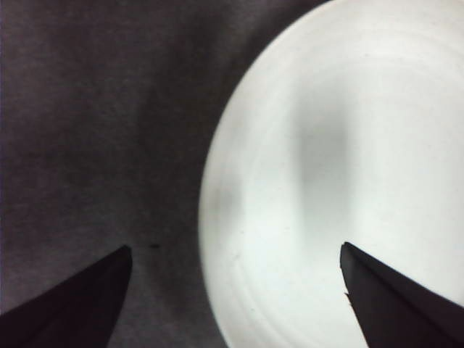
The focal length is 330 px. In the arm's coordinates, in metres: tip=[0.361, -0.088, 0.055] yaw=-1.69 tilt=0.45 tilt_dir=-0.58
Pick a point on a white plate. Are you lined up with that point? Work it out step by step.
White plate: at (348, 144)
Where the gripper would land: (230, 245)
Gap right in the picture ≈ 0.061 m
Gap up in the picture ≈ 0.047 m
Picture right, in the arm's axes = (cos(yaw), sin(yaw)) = (cos(-1.69), sin(-1.69)) = (-0.119, -0.993)
Picture up, in the arm's axes = (-sin(yaw), cos(yaw)) = (0.993, -0.119)
Move = gap right × picture right + gap up × picture up = 0.061 × (-0.119, -0.993) + 0.047 × (0.993, -0.119) = (0.039, -0.066) m
Goal = tip + move = (0.361, -0.088) + (0.039, -0.066) = (0.400, -0.154) m
Distance to move = √(0.039² + (-0.066)²) = 0.077 m
Lined up (within 0.02 m)? 0.077 ≥ 0.02, so no
